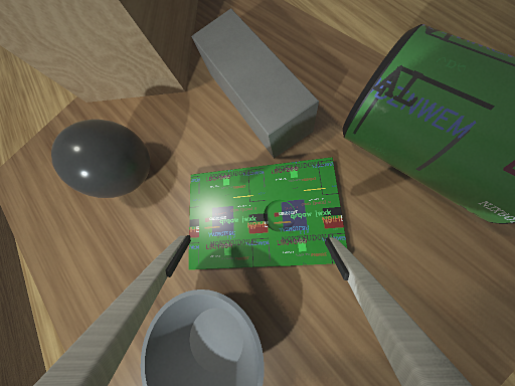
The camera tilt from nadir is 17°.
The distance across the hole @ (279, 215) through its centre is 2.6 centimetres.
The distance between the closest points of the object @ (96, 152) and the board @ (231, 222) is 3.8 centimetres.
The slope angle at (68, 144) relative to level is 8°.
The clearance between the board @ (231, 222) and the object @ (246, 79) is 0.8 centimetres.
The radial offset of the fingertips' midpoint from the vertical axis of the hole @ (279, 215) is 2.2 centimetres.
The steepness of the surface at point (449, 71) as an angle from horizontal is 13°.
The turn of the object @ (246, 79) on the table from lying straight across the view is 57°.
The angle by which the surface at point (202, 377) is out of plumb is 36°.
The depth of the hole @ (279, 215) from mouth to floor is 0.4 centimetres.
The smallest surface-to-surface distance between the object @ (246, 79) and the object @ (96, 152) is 8.9 centimetres.
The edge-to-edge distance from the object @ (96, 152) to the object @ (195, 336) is 9.7 centimetres.
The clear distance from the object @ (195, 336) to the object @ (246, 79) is 11.2 centimetres.
